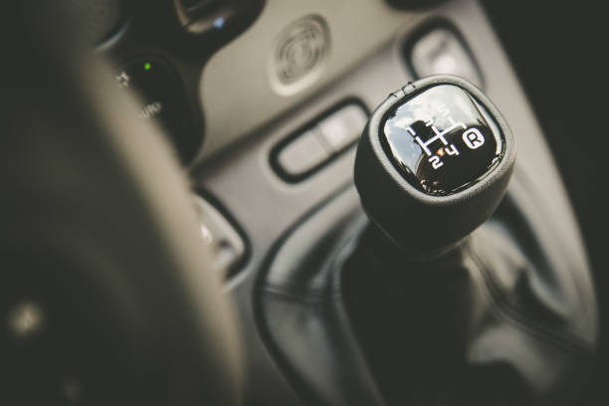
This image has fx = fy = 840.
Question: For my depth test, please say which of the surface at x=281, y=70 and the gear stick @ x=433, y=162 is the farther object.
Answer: the surface at x=281, y=70

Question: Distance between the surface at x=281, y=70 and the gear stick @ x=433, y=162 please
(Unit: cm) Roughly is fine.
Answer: 12 cm

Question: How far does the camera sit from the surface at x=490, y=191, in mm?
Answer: 295 mm

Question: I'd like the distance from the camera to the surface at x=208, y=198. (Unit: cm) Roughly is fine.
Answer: 40 cm

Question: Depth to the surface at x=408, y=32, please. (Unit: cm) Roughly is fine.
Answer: 43 cm

